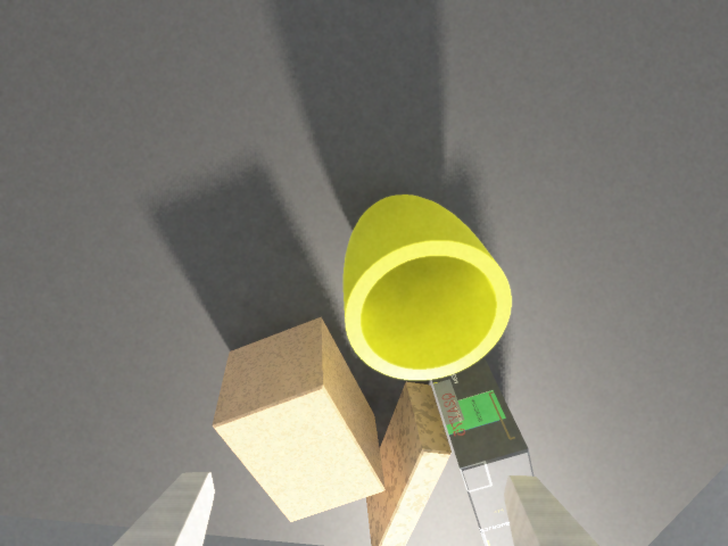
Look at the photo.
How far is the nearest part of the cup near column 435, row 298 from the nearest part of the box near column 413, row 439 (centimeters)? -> 5
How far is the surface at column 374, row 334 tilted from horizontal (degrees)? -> 89
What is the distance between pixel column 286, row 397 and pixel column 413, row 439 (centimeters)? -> 6
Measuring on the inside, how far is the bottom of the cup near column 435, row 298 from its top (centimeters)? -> 5
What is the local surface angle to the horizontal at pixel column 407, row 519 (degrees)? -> 0
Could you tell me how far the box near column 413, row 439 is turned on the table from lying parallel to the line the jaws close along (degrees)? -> 76
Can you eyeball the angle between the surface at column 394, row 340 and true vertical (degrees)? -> 1
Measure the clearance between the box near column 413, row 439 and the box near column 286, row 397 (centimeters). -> 1
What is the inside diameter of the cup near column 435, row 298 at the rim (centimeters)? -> 4
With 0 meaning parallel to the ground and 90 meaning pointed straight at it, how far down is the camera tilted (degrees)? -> 60
